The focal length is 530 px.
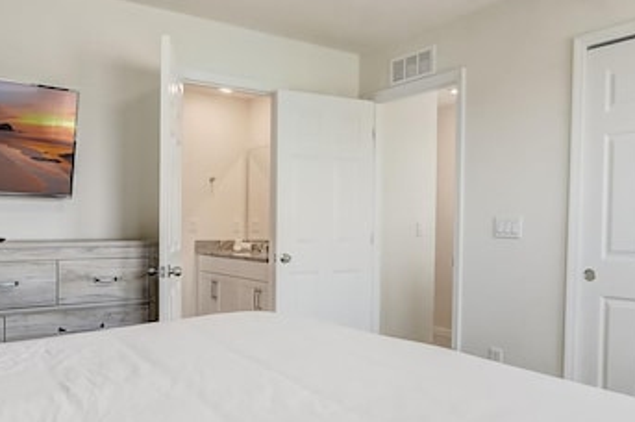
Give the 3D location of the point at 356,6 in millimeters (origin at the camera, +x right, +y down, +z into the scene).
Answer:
(238, -1290, 3411)

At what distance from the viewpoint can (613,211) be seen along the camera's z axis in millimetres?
2800

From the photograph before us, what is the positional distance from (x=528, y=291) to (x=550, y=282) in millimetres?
147

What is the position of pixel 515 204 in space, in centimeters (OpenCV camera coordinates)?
(117, -3, 322)

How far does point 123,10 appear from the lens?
131 inches

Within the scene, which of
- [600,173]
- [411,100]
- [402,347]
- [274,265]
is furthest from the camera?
[411,100]

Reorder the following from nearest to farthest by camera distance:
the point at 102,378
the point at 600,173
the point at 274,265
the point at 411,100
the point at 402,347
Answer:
the point at 102,378 → the point at 402,347 → the point at 600,173 → the point at 274,265 → the point at 411,100

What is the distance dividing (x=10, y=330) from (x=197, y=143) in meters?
2.90

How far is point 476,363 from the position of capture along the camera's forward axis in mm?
1545

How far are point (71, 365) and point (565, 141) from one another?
2.71m

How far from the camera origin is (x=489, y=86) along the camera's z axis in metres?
3.38

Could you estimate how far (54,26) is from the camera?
309cm

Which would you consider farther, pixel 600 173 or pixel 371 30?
pixel 371 30

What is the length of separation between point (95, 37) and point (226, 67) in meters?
0.88

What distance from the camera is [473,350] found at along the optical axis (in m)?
3.42

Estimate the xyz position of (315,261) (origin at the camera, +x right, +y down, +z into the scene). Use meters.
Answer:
(-0.02, 0.37, 3.81)

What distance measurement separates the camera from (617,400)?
1.25 meters

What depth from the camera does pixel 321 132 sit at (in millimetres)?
3898

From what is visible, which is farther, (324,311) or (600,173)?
(324,311)

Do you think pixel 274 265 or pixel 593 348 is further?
pixel 274 265

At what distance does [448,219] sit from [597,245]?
264 centimetres

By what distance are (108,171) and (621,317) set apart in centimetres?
301

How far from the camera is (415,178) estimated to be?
14.9 ft
